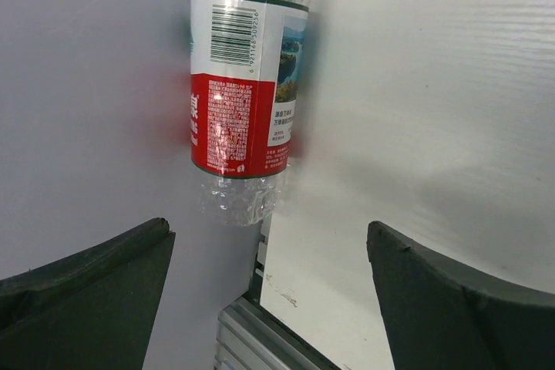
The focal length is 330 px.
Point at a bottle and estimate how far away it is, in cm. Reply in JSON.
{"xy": [247, 32], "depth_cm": 15.6}
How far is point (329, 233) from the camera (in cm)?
21.9
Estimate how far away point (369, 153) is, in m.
0.186
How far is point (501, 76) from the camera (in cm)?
13.7
